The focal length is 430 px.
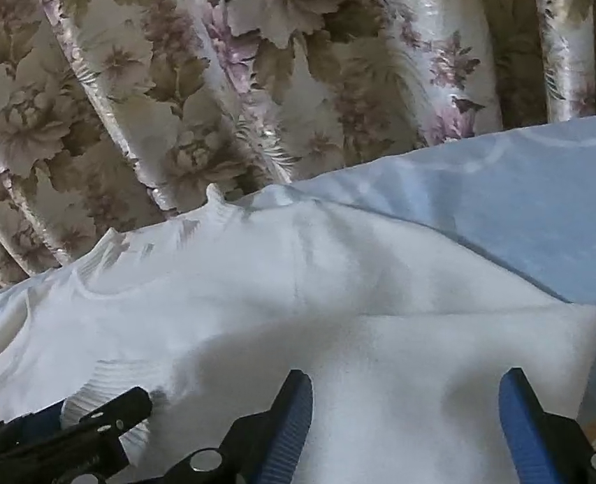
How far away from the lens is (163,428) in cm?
19.9

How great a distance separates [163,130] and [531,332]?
53.4cm

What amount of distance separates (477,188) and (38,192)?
610 millimetres

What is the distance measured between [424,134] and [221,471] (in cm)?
49.4

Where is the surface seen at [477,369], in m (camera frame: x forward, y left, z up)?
(0.170, -0.077, -0.056)

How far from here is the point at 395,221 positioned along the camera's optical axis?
9.93 inches

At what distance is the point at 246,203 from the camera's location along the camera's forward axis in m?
0.354

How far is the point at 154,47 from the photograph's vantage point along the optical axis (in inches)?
20.18

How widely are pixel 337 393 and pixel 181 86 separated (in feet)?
1.630

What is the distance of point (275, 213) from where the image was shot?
301 mm

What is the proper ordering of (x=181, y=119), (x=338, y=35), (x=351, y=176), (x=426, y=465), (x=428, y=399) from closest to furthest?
(x=426, y=465)
(x=428, y=399)
(x=351, y=176)
(x=338, y=35)
(x=181, y=119)

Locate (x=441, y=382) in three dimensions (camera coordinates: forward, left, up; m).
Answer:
(0.174, -0.061, -0.062)

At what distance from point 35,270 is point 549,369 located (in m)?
0.859

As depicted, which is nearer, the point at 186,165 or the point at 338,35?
the point at 338,35

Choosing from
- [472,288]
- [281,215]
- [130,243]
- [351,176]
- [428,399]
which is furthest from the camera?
[130,243]

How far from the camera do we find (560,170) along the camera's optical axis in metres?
0.237

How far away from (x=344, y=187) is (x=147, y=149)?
0.365 meters

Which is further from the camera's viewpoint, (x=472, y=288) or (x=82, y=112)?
(x=82, y=112)

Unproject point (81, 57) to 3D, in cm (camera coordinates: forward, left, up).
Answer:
(47.1, 29.1, 23.3)

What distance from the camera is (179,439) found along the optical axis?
19.1 cm

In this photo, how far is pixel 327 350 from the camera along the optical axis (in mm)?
208

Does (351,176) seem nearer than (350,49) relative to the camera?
Yes

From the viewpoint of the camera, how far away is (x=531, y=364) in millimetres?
156
